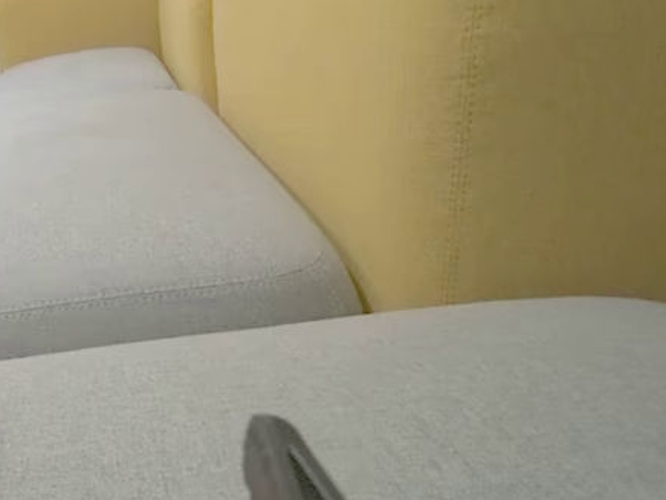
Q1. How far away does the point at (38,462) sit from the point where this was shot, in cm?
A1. 30.1

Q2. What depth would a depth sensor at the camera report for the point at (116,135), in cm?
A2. 109.8

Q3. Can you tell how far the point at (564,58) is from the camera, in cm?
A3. 58.0

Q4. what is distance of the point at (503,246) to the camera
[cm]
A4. 61.7

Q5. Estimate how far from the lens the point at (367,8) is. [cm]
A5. 70.1

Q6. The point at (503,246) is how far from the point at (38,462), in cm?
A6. 40.6

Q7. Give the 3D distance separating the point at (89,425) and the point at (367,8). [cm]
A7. 47.6

